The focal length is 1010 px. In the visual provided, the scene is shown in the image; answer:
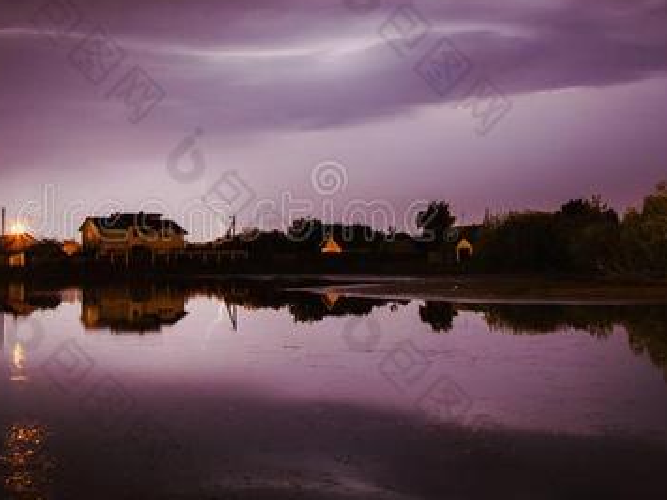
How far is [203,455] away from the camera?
1231cm

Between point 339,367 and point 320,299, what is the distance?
94.4 ft

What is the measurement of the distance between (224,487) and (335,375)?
31.5 ft

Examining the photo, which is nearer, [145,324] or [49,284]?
[145,324]

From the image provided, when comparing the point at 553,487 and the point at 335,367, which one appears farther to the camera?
the point at 335,367

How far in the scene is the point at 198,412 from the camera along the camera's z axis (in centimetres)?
1559

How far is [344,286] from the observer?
2642 inches

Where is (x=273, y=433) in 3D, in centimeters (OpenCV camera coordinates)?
(-83, 250, 1391)

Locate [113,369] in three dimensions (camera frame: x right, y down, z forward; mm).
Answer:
(-4579, 2494, 20864)

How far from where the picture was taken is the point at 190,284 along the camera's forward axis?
233 feet

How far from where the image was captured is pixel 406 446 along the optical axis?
13003mm

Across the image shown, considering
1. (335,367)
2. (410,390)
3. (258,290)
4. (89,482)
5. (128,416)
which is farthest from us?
(258,290)

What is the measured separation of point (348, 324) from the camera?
112ft

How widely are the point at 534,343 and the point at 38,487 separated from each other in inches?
713

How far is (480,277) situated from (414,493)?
206 ft

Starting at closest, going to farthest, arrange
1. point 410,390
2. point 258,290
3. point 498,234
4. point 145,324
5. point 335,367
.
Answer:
point 410,390
point 335,367
point 145,324
point 258,290
point 498,234

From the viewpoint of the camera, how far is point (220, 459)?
12.1 m

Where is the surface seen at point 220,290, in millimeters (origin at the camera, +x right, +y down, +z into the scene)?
(-6894, 2480, 61529)

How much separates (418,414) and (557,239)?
209ft

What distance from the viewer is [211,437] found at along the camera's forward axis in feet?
44.4

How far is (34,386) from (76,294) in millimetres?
39359

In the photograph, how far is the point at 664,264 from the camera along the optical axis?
5482cm
